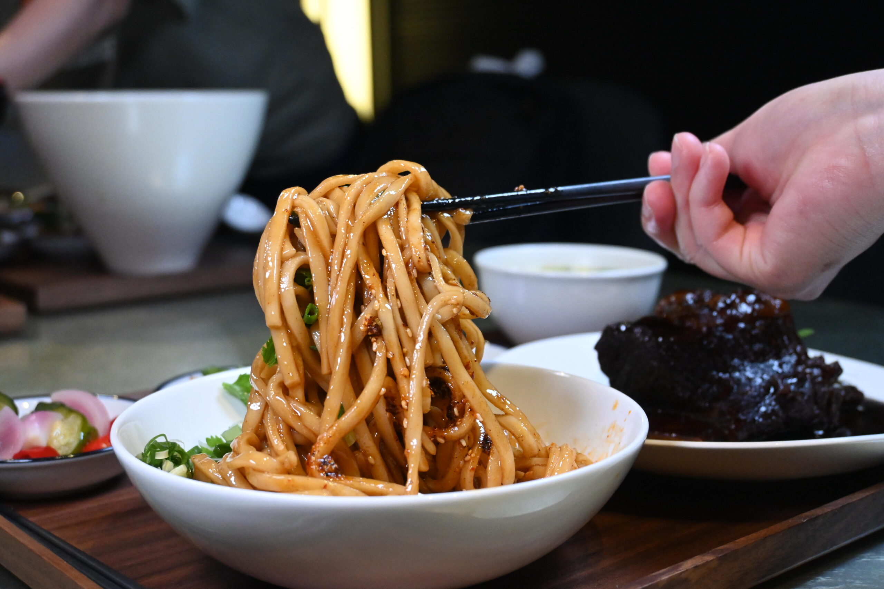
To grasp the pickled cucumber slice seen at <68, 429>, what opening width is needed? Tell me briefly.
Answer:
0.8 inches wide.
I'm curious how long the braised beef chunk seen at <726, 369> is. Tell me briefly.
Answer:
Approximately 4.0 inches.
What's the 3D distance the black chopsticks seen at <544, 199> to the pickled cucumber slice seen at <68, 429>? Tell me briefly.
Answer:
7.6 inches
